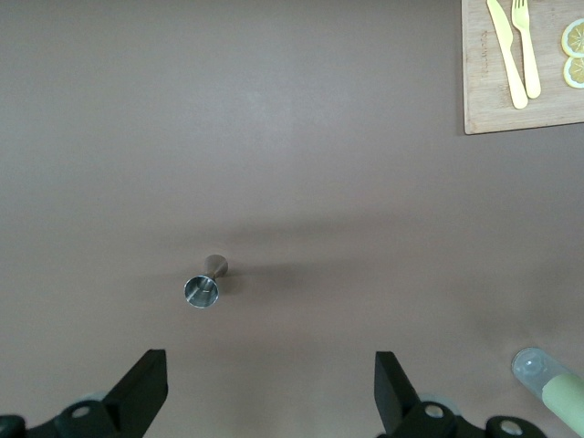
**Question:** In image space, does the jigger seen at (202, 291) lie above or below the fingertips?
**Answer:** Above.

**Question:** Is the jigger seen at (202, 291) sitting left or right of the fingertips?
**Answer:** Left.

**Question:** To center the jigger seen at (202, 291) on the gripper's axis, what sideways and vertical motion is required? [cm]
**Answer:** Left by 12.4 cm / down by 6.6 cm.

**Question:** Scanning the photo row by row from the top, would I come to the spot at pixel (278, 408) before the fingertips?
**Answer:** No.

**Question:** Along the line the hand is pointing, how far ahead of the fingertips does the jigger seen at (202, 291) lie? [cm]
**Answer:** 33.8 cm.

